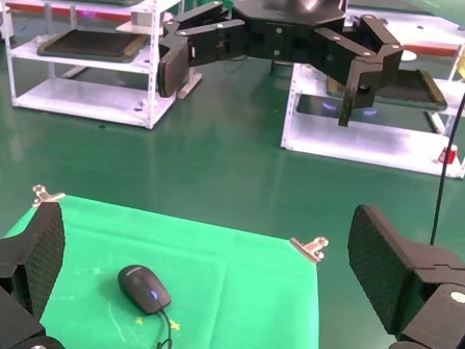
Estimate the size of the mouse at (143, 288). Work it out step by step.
True size ≈ 8.9 cm
Edges: (126, 267), (161, 309)
Size in the image = √((161 - 126)² + (309 - 267)²) = 55 px
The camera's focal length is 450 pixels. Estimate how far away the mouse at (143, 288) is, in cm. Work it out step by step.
Distance = focal length × true size / size in the image = 450 × 8.9 / 55 = 72.8 cm
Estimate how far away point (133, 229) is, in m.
0.88
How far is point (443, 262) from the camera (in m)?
0.12
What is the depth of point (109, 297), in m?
0.74
